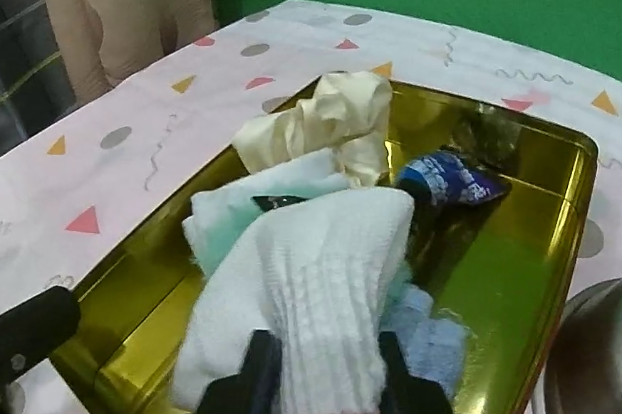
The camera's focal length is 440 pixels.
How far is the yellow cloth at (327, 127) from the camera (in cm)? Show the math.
Physical span ~ 7.6 cm
Edges: (245, 123), (387, 130)
Apparent span = sqrt((387 - 245)**2 + (130 - 123)**2) = 142 px
Depth = focal length * physical span / apparent span = 440 * 7.6 / 142 = 23.5 cm
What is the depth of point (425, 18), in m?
0.43
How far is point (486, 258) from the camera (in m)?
0.21
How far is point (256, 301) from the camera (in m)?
0.12
